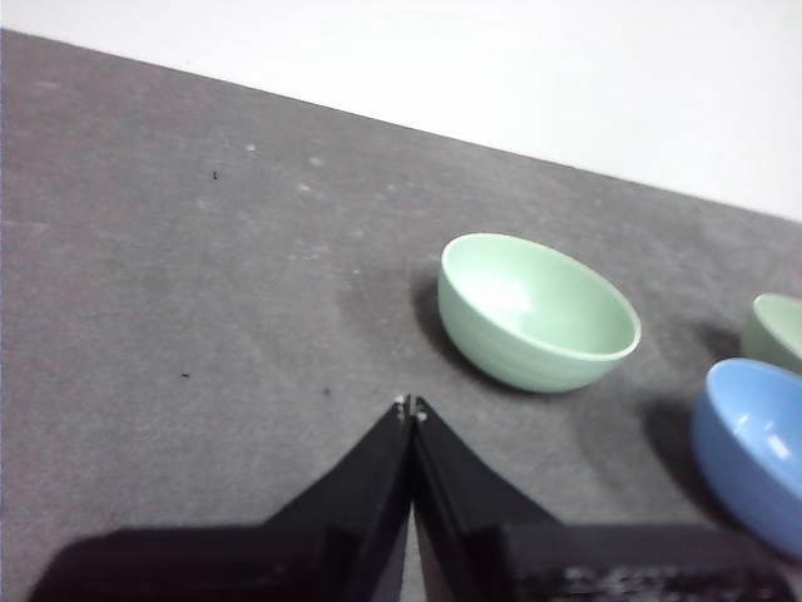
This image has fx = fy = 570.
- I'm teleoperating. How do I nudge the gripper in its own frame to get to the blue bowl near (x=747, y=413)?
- 228 mm right, 134 mm down and 221 mm forward
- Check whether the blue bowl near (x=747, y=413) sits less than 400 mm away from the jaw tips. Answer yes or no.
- yes
